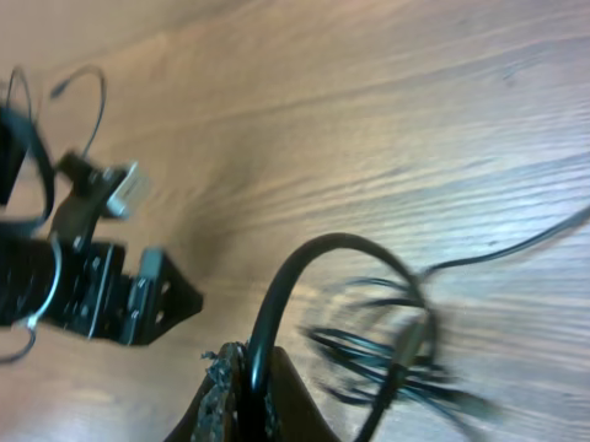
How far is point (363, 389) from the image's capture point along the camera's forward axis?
0.387 meters

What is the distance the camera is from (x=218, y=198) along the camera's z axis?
495 millimetres

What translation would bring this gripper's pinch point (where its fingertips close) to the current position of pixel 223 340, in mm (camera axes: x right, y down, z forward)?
(-77, 106, 368)

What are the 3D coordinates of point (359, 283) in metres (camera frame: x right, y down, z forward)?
(0.063, 0.062, 0.403)

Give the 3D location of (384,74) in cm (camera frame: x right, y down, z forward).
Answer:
(9.2, -15.4, 42.4)

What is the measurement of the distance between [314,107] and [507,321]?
28.4 cm

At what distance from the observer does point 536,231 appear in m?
0.346

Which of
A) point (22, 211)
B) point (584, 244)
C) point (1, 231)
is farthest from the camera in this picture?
point (22, 211)

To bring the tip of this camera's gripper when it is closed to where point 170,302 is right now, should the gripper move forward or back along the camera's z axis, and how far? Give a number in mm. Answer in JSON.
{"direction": "forward", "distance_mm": 192}

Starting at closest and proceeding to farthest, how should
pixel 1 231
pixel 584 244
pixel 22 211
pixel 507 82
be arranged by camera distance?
pixel 1 231 < pixel 584 244 < pixel 507 82 < pixel 22 211

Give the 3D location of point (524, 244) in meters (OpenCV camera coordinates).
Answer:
(0.191, 0.020, 0.348)

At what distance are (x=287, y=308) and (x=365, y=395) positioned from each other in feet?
0.376

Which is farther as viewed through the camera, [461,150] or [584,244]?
[461,150]

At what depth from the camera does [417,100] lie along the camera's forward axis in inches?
15.93

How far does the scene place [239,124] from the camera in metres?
0.498

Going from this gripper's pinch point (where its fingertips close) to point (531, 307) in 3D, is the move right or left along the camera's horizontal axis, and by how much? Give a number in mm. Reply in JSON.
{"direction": "right", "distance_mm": 200}

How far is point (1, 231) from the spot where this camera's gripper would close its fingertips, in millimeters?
218

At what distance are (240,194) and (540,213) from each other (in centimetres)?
30.3

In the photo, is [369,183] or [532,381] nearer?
[532,381]

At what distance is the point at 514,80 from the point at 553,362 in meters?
0.241

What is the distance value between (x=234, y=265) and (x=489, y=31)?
35.4 cm

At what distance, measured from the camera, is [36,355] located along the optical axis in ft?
2.009

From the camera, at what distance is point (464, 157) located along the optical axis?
0.378 metres

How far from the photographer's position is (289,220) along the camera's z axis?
0.447 m

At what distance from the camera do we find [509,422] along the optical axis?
33.5 cm

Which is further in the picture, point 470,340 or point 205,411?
point 470,340

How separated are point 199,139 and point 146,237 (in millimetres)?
154
